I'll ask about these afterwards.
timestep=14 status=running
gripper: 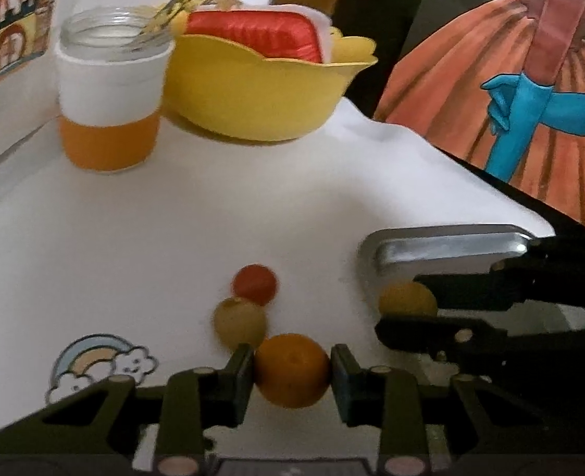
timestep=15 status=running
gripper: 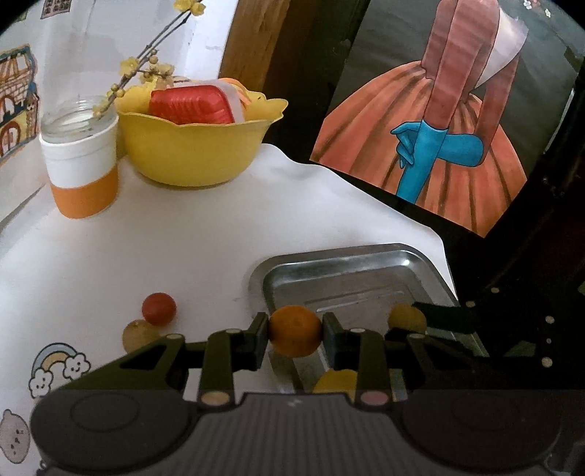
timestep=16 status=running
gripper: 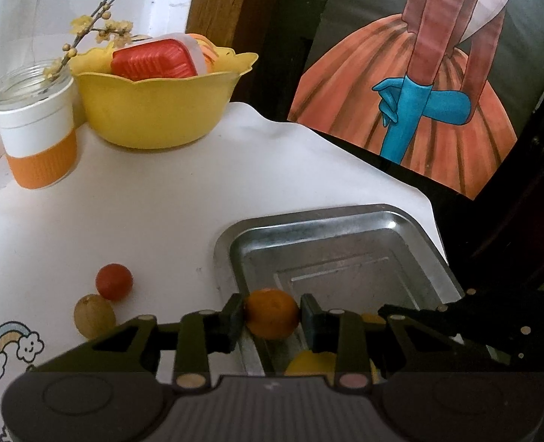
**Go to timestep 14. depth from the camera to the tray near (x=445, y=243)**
About 28.2 cm

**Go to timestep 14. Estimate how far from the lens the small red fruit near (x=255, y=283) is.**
About 20.0 cm

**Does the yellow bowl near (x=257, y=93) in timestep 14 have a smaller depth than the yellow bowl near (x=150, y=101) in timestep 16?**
No

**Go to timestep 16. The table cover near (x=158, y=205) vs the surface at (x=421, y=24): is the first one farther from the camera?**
No

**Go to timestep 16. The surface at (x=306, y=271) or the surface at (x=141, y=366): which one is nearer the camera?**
The surface at (x=141, y=366)

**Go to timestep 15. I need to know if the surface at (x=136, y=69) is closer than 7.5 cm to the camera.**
No

